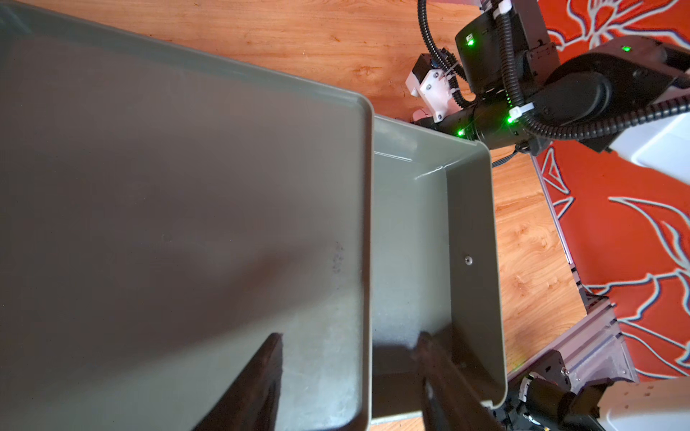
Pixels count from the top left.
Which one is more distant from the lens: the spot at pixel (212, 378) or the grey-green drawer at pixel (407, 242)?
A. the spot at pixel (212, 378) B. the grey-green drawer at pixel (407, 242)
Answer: B.
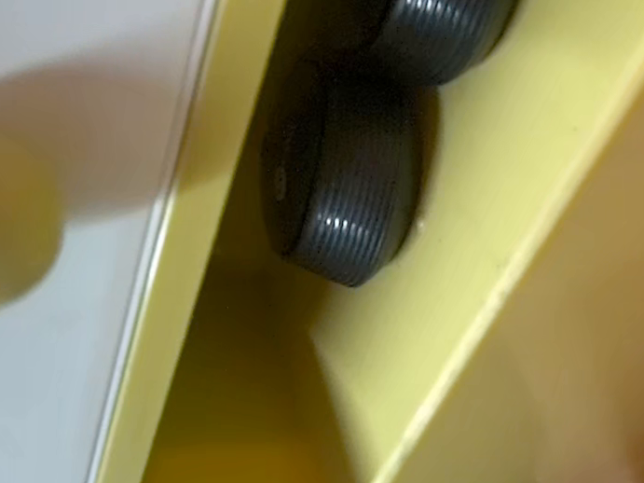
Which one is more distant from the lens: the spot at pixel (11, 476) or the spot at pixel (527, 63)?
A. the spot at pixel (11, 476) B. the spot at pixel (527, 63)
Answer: A.
